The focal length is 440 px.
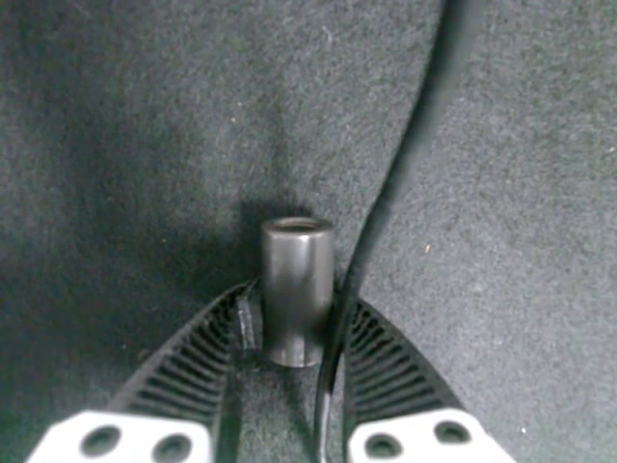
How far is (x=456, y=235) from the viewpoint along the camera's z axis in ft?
0.40

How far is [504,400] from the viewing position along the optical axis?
0.13m

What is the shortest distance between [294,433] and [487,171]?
0.304 feet

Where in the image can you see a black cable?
[404, 183]

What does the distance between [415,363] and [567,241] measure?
0.06 metres

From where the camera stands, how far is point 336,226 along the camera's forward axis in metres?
0.12

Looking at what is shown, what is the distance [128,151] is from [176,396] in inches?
2.67

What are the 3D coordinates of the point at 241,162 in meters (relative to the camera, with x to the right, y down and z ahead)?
(-0.017, -0.017, 0.120)

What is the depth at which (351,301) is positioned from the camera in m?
0.11

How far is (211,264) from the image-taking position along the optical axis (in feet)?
0.40

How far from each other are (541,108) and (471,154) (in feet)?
0.07

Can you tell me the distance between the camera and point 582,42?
115mm

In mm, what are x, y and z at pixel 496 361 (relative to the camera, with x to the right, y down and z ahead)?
(55, 39, 126)

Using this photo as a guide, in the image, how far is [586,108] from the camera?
0.12m

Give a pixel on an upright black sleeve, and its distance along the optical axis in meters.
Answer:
(296, 279), 0.104 meters

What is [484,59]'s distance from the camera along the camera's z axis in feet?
0.39
